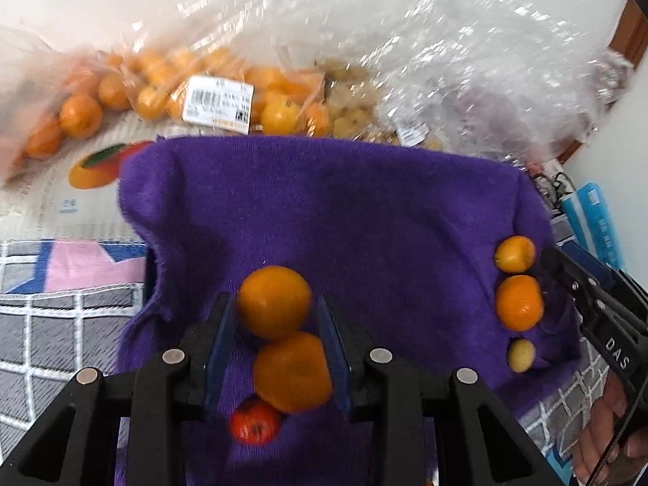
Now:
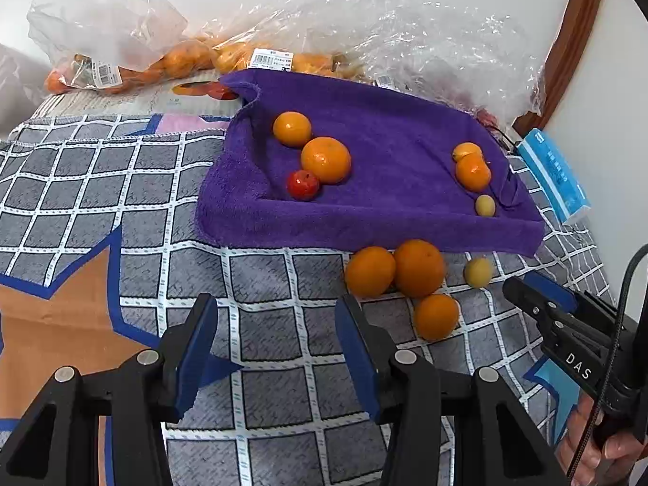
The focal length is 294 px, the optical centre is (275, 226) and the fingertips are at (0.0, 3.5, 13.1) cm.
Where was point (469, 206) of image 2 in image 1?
[503, 355]
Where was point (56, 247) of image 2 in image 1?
out of view
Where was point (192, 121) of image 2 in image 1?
[91, 257]
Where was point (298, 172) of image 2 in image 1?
[246, 419]
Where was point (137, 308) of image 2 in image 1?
out of view
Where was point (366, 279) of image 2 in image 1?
out of view
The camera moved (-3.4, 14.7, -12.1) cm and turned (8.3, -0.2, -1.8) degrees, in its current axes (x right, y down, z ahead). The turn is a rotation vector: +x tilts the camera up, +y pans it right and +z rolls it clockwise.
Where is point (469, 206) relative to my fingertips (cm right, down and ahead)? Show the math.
In image 1: (503, 355)
Lens distortion: too large to triangulate
Depth by eye ≈ 26.3 cm
Right of the camera ≈ 20.6 cm
Down from the camera ≈ -2.1 cm
From the fingertips = (right, down, depth) − fingertips = (20.6, -2.1, 26.3) − (0.0, 3.5, 13.1) = (20.6, -5.6, 13.2) cm
Between the fingers? no
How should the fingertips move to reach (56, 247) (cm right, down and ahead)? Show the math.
In image 1: out of view, so can't triangulate
Depth by eye ≈ 17.0 cm
Right of the camera ≈ -16.0 cm
Down from the camera ≈ 1.6 cm
From the fingertips = (right, down, depth) − fingertips = (-16.0, 1.6, 17.0) − (0.0, 3.5, 13.1) = (-16.0, -1.9, 3.9) cm
Between the fingers? no
